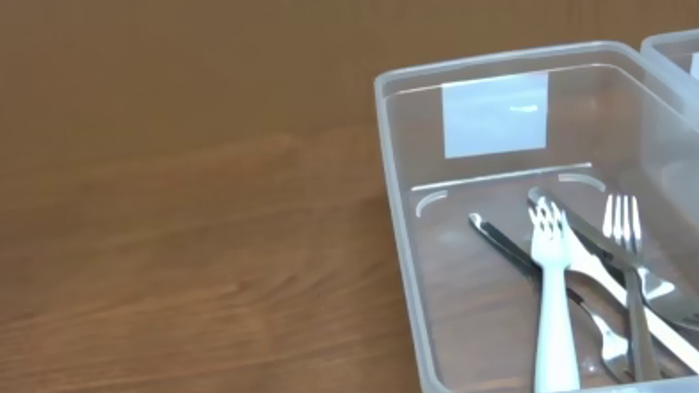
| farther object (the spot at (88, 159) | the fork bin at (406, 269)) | The spot at (88, 159). |
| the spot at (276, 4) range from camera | 562 millimetres. |
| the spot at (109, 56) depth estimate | 583 millimetres. |
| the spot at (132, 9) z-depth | 563 millimetres. |
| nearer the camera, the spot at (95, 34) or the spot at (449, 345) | The spot at (449, 345). |
